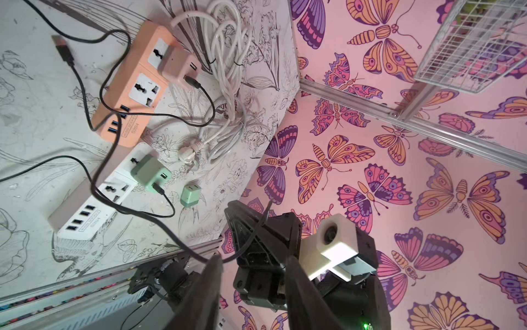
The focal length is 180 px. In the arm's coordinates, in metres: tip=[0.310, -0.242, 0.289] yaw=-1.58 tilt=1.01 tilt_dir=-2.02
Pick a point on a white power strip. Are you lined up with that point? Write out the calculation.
White power strip: pixel (81, 214)
Where the gripper would land if lowered vertically: (46, 96)
Gap right in the picture ≈ -0.060 m, ignoring height (the point only appears right of the landing spot because of the viewpoint)
Gap up in the picture ≈ -0.131 m
Picture right, in the arm's axes = (cos(yaw), sin(yaw)) = (cos(-1.58), sin(-1.58)) = (-0.009, -1.000)
Picture up, in the arm's axes = (-sin(yaw), cos(yaw)) = (1.000, -0.009)
Move = gap right · picture right + gap up · picture up = -0.060 · (-0.009, -1.000) + (-0.131) · (1.000, -0.009) = (-0.130, 0.061) m
Target = tip + move = (0.310, -0.242) + (-0.130, 0.061) = (0.180, -0.181) m
Distance to move = √((-0.130)² + 0.061²) = 0.144 m
Lined up (within 0.02 m)? 0.144 ≥ 0.02, so no
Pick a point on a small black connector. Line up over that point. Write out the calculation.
Small black connector: pixel (61, 45)
Where the gripper would land if lowered vertically: (46, 96)
Gap right in the picture ≈ 0.040 m
Gap up in the picture ≈ 0.038 m
Picture right, in the arm's axes = (cos(yaw), sin(yaw)) = (cos(-1.58), sin(-1.58)) = (-0.009, -1.000)
Picture up, in the arm's axes = (-sin(yaw), cos(yaw)) = (1.000, -0.009)
Move = gap right · picture right + gap up · picture up = 0.040 · (-0.009, -1.000) + 0.038 · (1.000, -0.009) = (0.038, -0.040) m
Target = tip + move = (0.310, -0.242) + (0.038, -0.040) = (0.348, -0.282) m
Distance to move = √(0.038² + (-0.040)²) = 0.055 m
Lined up to begin with (within 0.02 m)? 0.055 ≥ 0.02, so no
